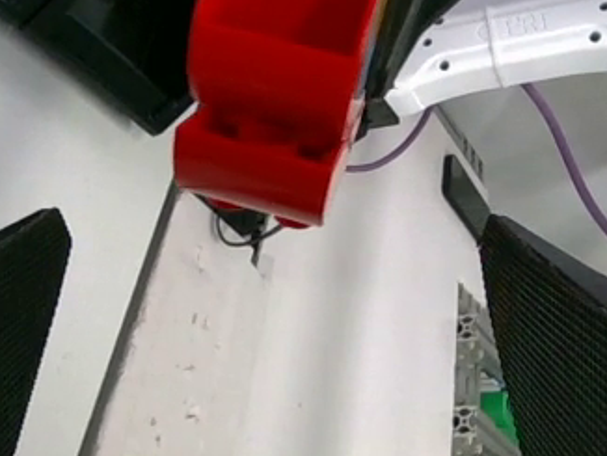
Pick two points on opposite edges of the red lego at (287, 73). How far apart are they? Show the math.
Actual span ≈ 3.2 cm
Edge pixels: (187, 51), (360, 90)
Span in pixels = √((360 − 187)² + (90 − 51)²) = 177 px
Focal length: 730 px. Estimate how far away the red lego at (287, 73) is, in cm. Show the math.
Distance = focal length × actual span / span in pixels = 730 × 3.2 / 177 = 13.2 cm
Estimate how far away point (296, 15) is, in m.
0.13
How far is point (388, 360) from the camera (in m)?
0.76
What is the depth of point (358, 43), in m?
0.13
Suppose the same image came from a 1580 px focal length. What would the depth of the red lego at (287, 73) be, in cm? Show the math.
Distance = focal length × actual span / span in pixels = 1580 × 3.2 / 177 = 28.6 cm
